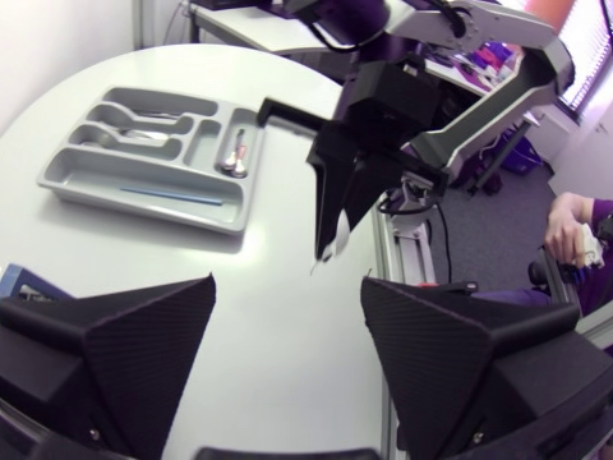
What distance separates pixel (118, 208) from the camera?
373 millimetres

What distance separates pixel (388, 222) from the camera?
450 millimetres

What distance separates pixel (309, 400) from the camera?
319 millimetres

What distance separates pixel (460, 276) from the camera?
1400 millimetres

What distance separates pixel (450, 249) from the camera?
1483 millimetres

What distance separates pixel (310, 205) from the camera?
483 millimetres

